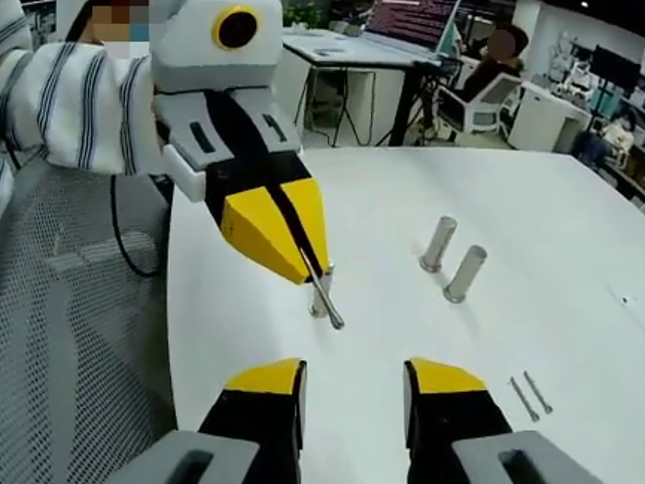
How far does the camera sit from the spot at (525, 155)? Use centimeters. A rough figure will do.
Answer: 70
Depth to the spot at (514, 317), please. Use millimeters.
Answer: 296
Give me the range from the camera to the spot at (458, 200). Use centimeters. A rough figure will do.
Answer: 47
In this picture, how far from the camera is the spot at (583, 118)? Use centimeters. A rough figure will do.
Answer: 245
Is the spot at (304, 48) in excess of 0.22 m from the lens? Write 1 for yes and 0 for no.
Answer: 1
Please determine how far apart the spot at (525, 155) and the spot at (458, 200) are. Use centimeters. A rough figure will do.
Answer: 44
